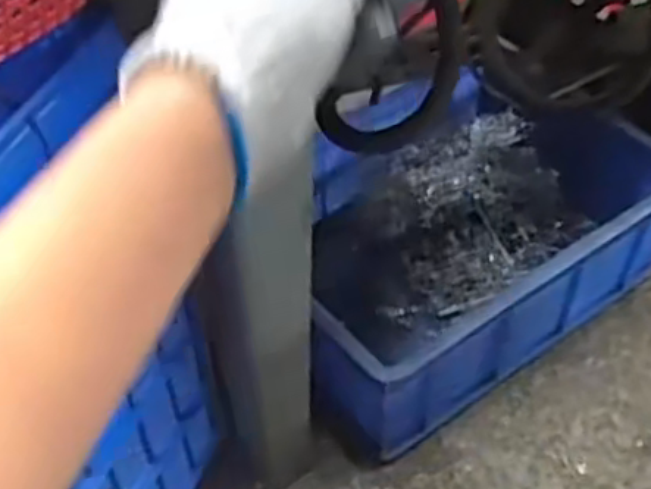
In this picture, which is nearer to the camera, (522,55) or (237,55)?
(237,55)

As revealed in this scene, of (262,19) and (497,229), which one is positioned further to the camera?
(497,229)

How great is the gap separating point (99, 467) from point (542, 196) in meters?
0.731

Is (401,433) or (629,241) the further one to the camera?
(629,241)

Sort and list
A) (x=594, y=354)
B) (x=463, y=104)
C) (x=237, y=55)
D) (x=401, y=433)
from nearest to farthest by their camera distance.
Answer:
(x=237, y=55) → (x=401, y=433) → (x=594, y=354) → (x=463, y=104)

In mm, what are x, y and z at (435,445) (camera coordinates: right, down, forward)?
(124, 227, 1036)

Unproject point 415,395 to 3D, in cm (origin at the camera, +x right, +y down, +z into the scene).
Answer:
(9.6, 16.3, 98.8)

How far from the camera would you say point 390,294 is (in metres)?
1.142

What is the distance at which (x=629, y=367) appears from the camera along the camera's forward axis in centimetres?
109.2

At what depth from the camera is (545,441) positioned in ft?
3.405

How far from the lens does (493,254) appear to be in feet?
3.883

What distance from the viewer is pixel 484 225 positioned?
1202mm

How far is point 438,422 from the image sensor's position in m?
1.035

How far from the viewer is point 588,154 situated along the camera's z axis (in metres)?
1.220

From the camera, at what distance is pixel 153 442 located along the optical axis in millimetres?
839

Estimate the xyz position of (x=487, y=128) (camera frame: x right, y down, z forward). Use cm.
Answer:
(21.0, -15.1, 119.9)

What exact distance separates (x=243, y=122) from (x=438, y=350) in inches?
27.12

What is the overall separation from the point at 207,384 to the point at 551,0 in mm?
676

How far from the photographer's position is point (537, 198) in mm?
1242

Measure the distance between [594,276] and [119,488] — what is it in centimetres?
61.5

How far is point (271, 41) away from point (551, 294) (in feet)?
2.764

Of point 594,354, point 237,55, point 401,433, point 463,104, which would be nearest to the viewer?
point 237,55

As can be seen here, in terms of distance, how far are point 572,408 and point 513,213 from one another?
276 millimetres
